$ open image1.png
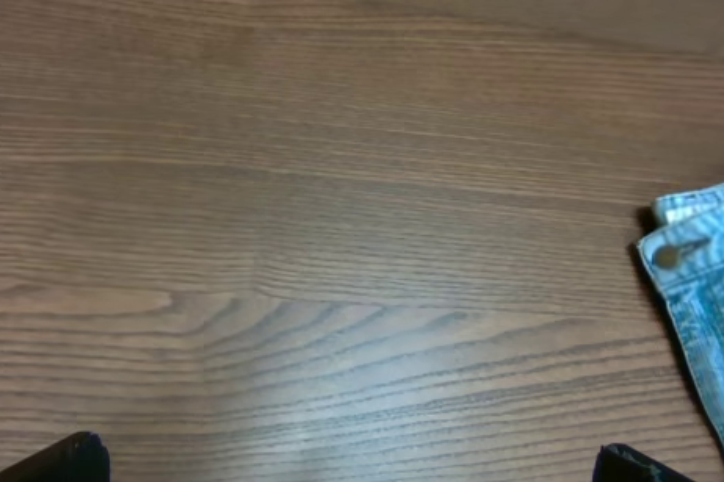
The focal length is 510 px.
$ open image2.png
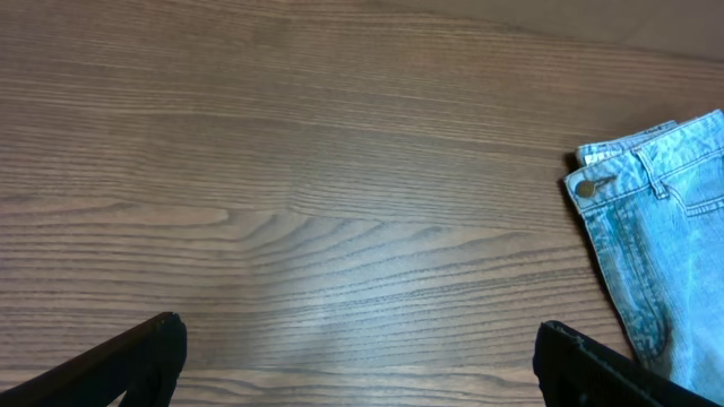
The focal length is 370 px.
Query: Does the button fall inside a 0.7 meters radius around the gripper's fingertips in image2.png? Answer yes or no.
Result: Yes
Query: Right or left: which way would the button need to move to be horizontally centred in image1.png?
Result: Left
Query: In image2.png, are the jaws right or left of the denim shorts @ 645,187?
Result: Left
